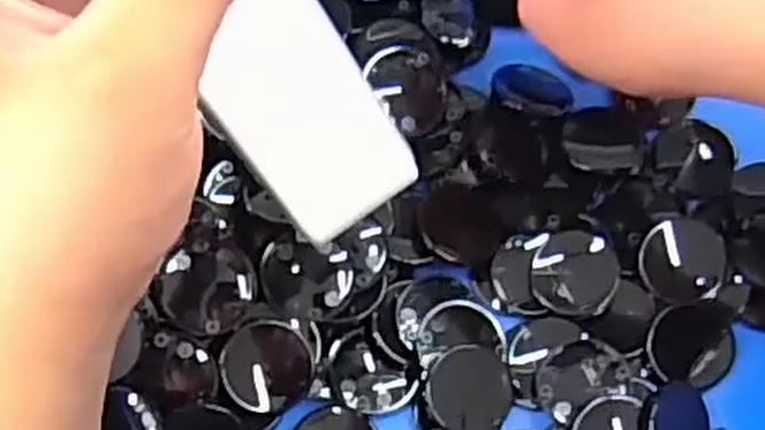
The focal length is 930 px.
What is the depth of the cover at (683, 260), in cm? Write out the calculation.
Edge pixels: (637, 260), (728, 260)
True size ≈ 3.9 cm
Apparent size = 728 - 637 = 91 px
Distance = focal length · true size / apparent size = 930 · 3.9 / 91 = 39.9 cm
